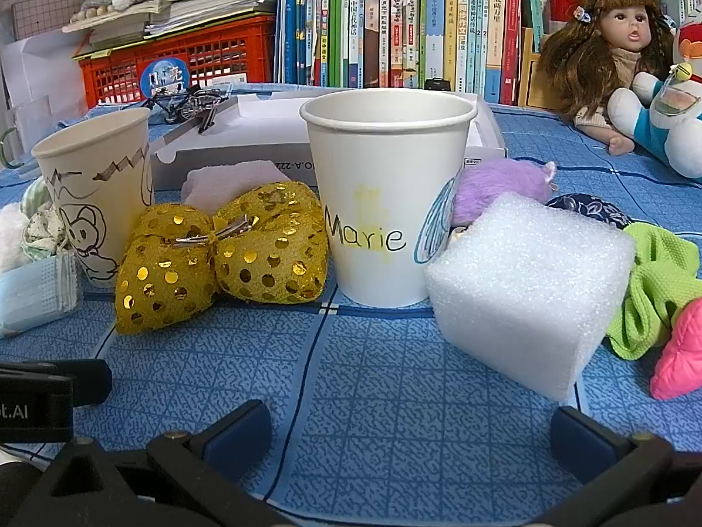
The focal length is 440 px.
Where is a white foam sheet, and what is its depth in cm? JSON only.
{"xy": [530, 289], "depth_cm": 13.9}
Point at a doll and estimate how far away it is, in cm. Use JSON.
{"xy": [618, 35], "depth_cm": 42.0}
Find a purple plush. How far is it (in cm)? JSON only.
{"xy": [484, 181], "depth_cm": 21.4}
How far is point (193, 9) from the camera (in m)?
0.475
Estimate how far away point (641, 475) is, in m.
0.069
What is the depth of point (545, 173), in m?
0.225
